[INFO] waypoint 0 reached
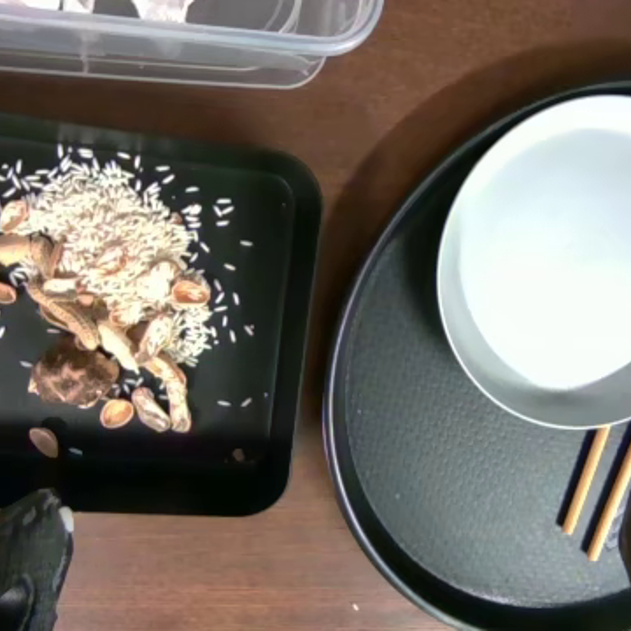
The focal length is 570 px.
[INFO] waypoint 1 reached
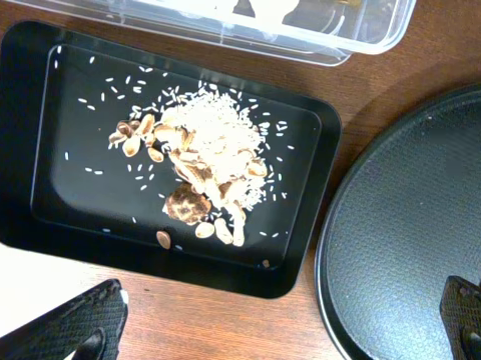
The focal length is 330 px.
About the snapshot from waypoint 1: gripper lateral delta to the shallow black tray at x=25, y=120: 227 mm left
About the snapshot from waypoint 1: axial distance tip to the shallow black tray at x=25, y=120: 204 mm
